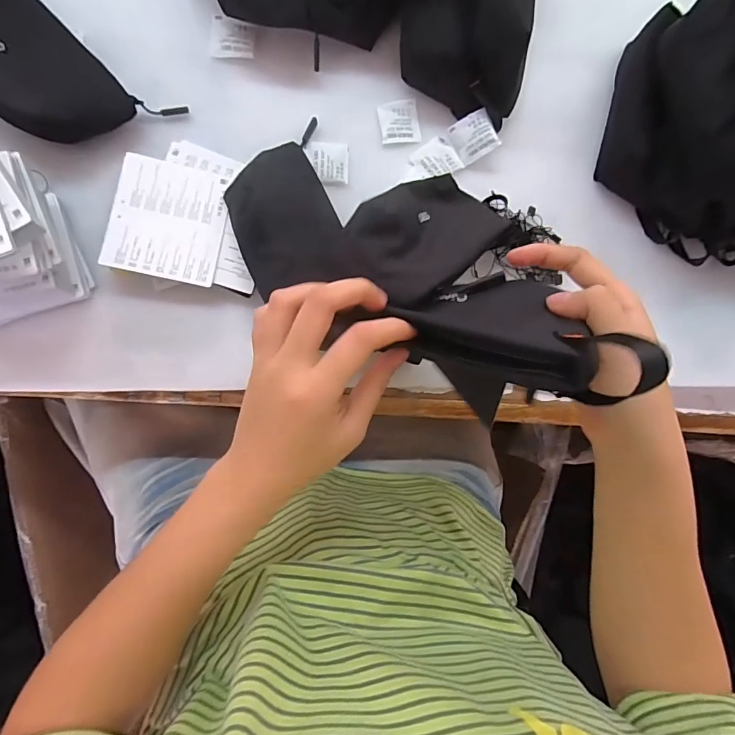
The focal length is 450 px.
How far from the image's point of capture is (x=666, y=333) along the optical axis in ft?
1.538

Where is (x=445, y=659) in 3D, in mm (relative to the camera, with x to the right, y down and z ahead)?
(48, 182, 277)

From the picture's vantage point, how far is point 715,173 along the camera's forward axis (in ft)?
1.297

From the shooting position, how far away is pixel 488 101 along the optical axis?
41.5 cm

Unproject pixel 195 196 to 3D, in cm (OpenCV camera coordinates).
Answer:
(-14.8, -14.7, 38.3)

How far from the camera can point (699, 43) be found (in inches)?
15.00

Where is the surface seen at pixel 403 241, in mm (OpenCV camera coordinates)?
(24, -84, 297)

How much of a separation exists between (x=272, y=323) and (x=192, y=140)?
269mm

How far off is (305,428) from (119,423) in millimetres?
345

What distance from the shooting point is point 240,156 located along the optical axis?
1.349ft

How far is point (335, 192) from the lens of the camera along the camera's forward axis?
16.26 inches

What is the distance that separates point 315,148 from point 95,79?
0.615ft

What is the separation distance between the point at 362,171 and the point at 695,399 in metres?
0.412

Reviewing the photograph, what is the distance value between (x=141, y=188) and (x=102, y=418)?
26.2cm

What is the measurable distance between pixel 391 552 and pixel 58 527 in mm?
458

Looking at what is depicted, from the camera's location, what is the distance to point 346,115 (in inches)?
16.64

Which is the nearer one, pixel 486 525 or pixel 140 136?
pixel 140 136

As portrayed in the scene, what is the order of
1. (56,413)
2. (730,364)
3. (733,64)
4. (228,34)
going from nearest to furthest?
(733,64)
(228,34)
(730,364)
(56,413)

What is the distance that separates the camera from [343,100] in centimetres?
42.3

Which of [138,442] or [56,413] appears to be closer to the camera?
[138,442]

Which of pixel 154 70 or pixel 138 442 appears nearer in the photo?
pixel 154 70

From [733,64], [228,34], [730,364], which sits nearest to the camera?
[733,64]

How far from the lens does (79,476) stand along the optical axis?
0.588 meters
